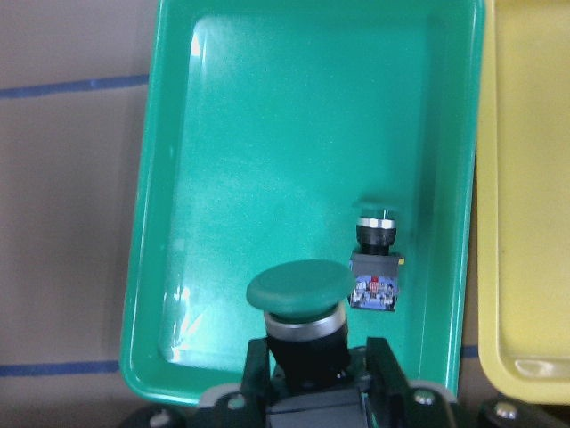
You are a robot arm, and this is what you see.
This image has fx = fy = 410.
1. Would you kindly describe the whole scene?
A robot gripper at the bottom of the view holds a push-button with a wide green cap and a silver ring above a green tray. Another push-button with a green top lies in the tray. Part of a yellow tray is visible on the right, and the brownish-grey surface on the left has blue lines across it.
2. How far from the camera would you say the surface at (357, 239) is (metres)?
0.311m
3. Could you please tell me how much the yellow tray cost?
I can't tell what the yellow tray cost from this photo.
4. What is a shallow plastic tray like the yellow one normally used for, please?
Holding or sorting small items.
